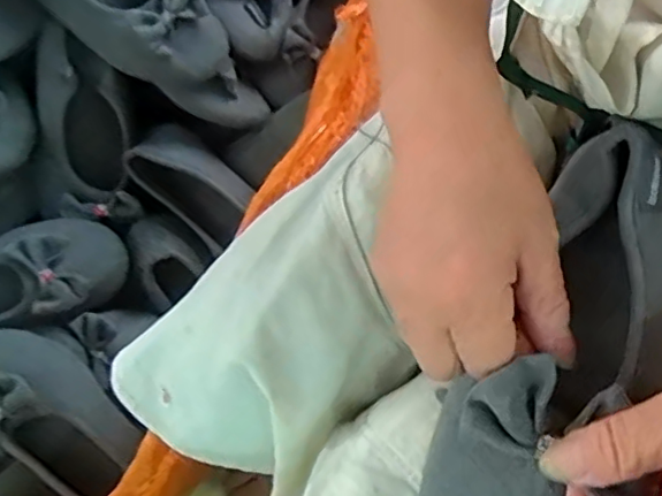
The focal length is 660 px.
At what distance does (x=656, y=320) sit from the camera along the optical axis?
0.282 meters

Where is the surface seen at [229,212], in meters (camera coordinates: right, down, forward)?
(-0.104, -0.042, 0.780)

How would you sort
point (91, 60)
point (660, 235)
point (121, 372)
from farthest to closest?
point (91, 60), point (121, 372), point (660, 235)

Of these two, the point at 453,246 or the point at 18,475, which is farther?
the point at 18,475

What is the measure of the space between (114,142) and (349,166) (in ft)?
1.499

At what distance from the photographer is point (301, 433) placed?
0.369m

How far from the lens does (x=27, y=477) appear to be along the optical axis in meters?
0.689

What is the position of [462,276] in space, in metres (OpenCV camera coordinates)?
(0.052, 0.011, 0.255)

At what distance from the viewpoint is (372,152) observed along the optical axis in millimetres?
392

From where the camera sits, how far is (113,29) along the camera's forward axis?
2.138ft

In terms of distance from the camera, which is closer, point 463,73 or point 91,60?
point 463,73

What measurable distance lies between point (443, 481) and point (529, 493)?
0.036 metres

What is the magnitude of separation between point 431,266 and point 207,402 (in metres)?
0.163

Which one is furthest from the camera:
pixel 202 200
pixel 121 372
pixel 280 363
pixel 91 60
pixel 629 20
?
pixel 202 200

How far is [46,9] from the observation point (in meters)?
0.679

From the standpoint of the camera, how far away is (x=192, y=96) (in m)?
0.669

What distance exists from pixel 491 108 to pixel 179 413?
0.795ft

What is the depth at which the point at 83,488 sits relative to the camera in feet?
2.340

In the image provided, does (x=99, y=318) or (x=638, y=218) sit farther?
(x=99, y=318)

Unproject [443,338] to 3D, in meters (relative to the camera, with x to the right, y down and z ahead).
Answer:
(0.048, 0.037, 0.274)

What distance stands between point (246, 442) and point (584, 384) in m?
0.188

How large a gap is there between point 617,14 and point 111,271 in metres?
0.560

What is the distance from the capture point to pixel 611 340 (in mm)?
309
